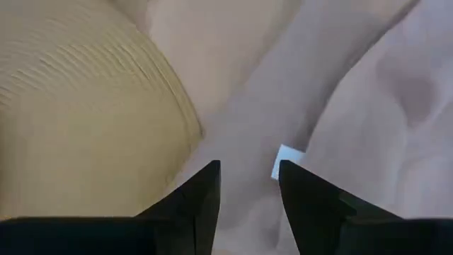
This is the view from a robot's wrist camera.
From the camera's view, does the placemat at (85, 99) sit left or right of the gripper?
left
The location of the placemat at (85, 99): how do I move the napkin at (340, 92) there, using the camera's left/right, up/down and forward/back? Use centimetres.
19 cm to the left, then 1 cm down, then 1 cm back
